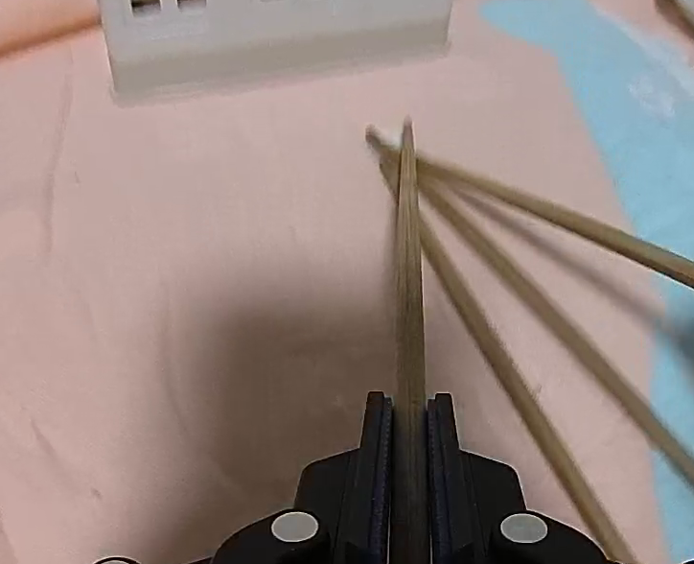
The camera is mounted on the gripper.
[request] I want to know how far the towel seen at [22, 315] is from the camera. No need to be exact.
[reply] about 8 inches
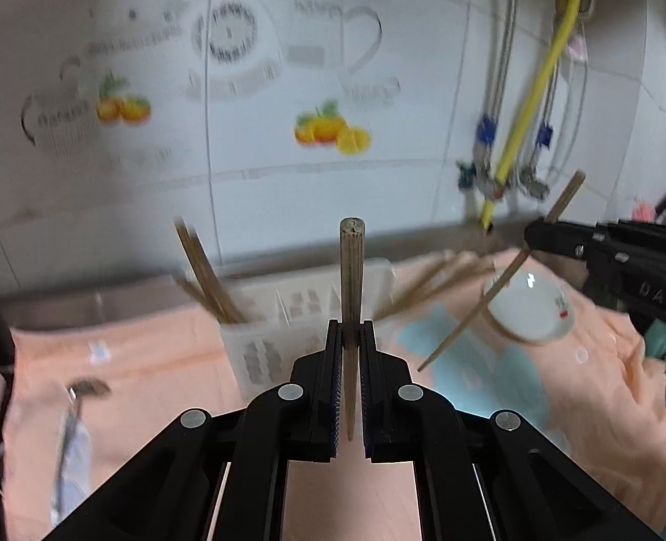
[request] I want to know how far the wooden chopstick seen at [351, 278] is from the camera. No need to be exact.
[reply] about 4 inches
